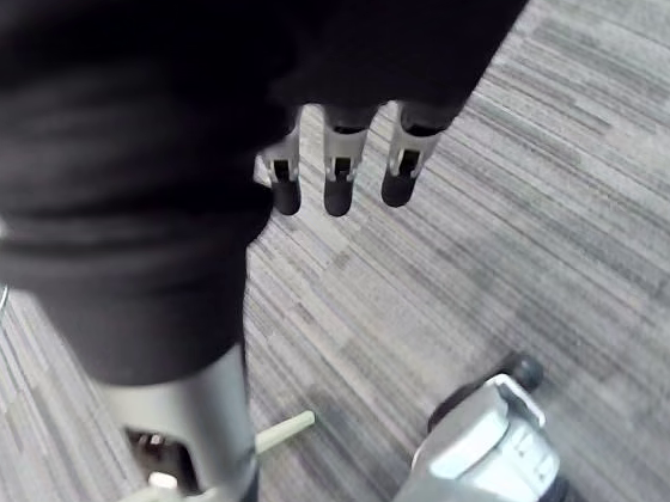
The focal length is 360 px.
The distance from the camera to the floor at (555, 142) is 22.7in.
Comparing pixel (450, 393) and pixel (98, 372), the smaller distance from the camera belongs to pixel (98, 372).
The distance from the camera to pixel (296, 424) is 24.0in.
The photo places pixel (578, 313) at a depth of 20.4in.
